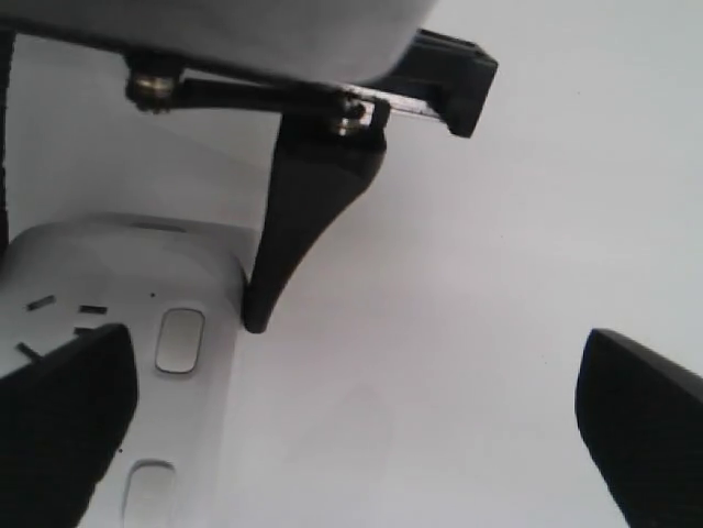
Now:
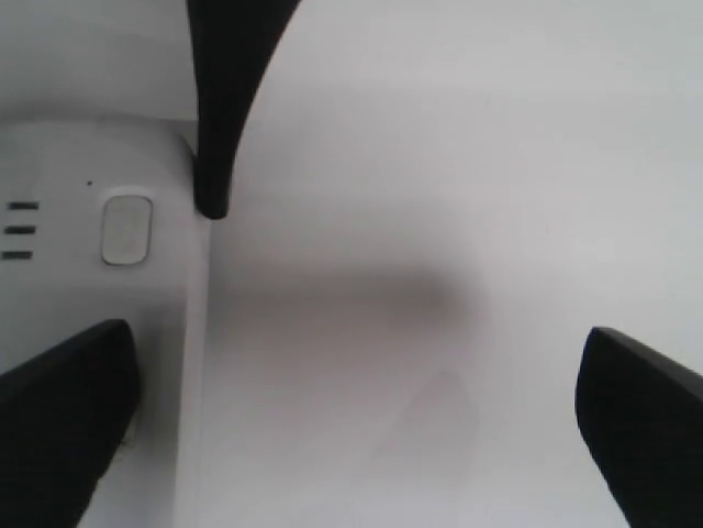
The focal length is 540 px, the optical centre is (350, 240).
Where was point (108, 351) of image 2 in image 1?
on the gripper
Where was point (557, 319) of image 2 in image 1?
[531, 466]
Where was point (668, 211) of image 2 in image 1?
hidden
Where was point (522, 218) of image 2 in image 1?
[509, 372]
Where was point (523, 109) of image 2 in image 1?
[518, 276]
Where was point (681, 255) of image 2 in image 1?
hidden
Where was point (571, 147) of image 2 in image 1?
[555, 314]
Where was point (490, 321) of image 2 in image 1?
[474, 462]
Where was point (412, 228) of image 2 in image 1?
[416, 371]
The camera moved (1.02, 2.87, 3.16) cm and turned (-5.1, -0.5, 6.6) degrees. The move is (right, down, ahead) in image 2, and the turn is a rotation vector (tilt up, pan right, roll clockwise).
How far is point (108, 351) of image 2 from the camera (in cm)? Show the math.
In image 1: it moves with the camera, so can't triangulate
Depth by eye ≈ 10.9 cm
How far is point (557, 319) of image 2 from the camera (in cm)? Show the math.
In image 1: (531, 466)
Lens distortion: small
With the camera's turn undone = (531, 466) rotated by (5.1, 0.5, -6.6) degrees = (552, 390)
Parallax in y = 390 - 319 = 71 px
Pixels from centre = 390 - 240 = 150 px
Depth = (focal length · move down - pixels from centre · move ahead) / parallax = (540 · 2.87 - 150 · 3.16) / 71 = (1549.8 - 474) / 71 = 1075.8 / 71 = 15.2 cm
